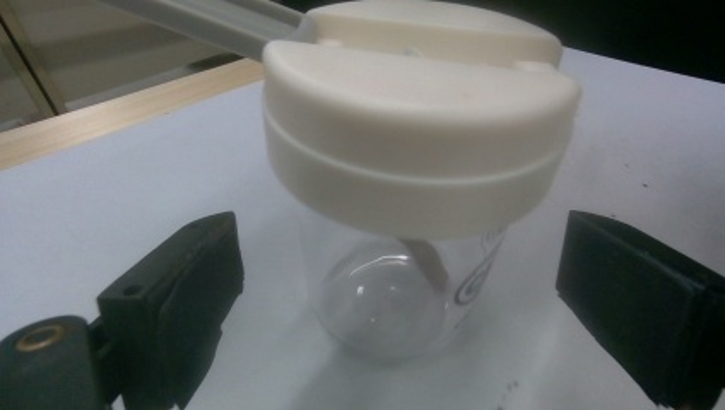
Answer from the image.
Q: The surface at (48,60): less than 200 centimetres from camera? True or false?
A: True.
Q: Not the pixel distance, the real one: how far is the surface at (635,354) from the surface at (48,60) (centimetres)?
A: 145.8 centimetres or so.
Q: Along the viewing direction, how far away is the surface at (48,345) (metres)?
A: Somewhere near 0.052 metres.
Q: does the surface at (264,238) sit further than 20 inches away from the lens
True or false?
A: False.
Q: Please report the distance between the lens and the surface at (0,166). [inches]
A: The surface at (0,166) sits about 10.6 inches away.
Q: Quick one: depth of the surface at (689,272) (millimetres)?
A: Maybe 63 millimetres.
